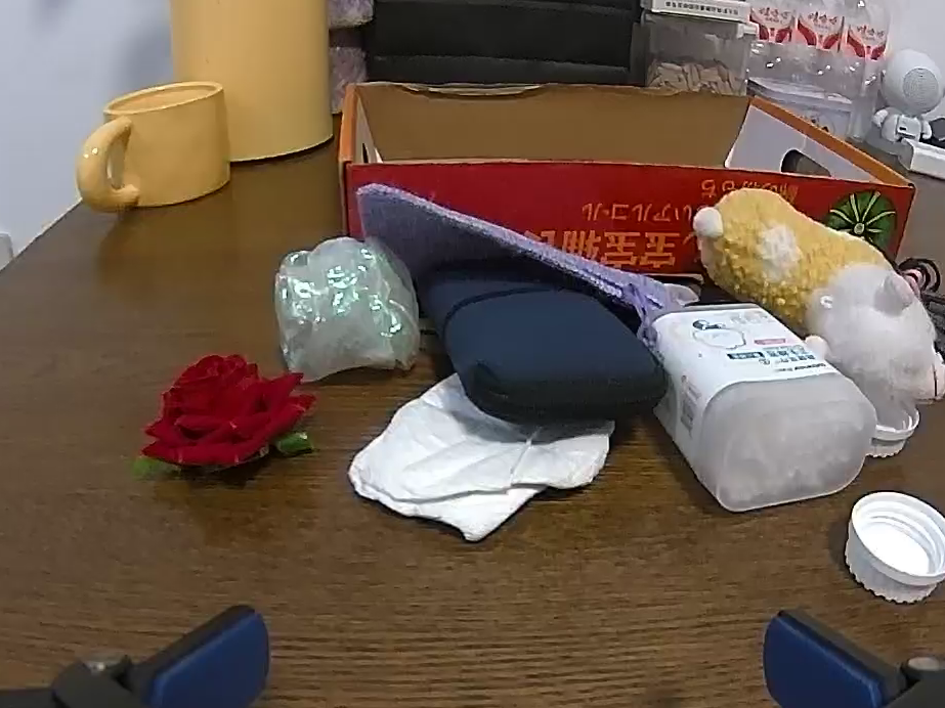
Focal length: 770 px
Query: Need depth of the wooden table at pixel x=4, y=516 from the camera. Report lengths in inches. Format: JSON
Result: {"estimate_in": 9.5}
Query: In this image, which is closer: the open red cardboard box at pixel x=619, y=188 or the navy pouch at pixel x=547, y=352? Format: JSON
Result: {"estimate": "navy pouch"}
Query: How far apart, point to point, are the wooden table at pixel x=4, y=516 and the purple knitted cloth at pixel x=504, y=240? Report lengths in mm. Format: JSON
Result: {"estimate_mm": 224}
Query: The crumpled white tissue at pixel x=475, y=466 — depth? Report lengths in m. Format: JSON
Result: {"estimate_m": 0.260}
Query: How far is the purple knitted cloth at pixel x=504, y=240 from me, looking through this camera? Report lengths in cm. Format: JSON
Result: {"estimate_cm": 29.4}
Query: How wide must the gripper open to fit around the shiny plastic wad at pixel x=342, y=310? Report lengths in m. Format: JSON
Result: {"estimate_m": 0.057}
